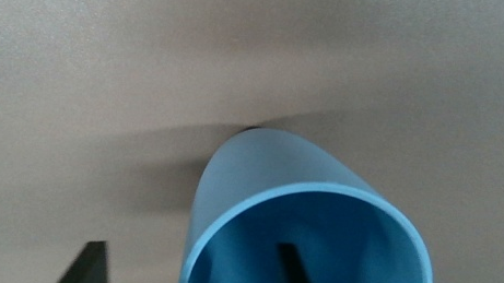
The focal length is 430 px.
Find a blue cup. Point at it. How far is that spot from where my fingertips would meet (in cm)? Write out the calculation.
Where the fingertips would meet: pixel (190, 278), depth ≈ 16.4 cm
Blue cup: pixel (272, 189), depth ≈ 11.7 cm
Ahead = object depth − fingertip depth = 11.7 − 16.4 = -4.7 cm
Right of the fingertips ≈ 2.6 cm
Down from the fingertips ≈ -4.3 cm
Distance = √(ahead² + right² + down²) = √((-4.7)² + 2.6² + (-4.3)²) = 6.9 cm
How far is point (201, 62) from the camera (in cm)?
21.3
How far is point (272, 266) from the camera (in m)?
0.190
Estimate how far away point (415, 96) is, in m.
0.223
